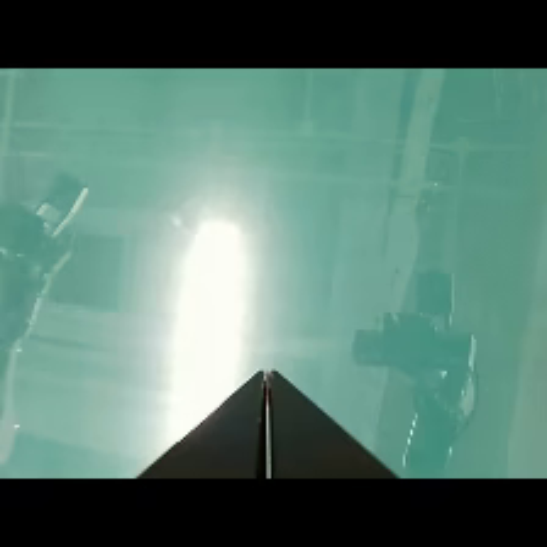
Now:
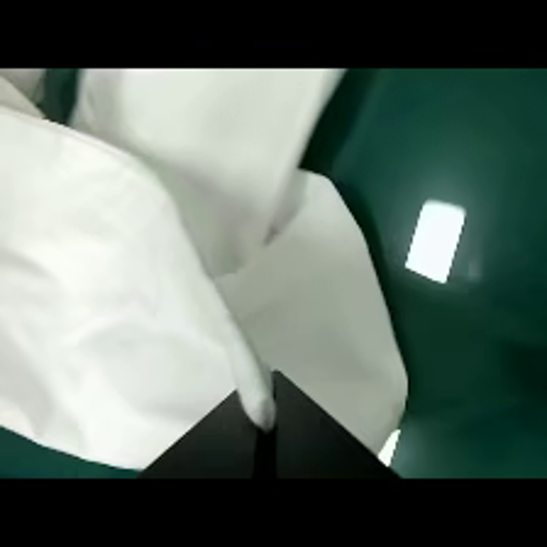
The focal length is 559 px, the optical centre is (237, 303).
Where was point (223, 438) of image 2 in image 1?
on the gripper
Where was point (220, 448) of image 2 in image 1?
on the gripper
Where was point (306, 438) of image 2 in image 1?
on the gripper
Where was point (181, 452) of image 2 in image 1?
on the gripper
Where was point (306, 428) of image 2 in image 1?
on the gripper
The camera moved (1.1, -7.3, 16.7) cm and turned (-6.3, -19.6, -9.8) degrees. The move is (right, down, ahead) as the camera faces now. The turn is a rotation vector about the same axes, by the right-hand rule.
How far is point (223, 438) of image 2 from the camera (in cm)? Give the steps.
In image 1: it moves with the camera, so can't triangulate
Depth by eye ≈ 12.0 cm
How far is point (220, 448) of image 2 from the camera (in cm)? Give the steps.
In image 1: it moves with the camera, so can't triangulate
Depth by eye ≈ 11.6 cm
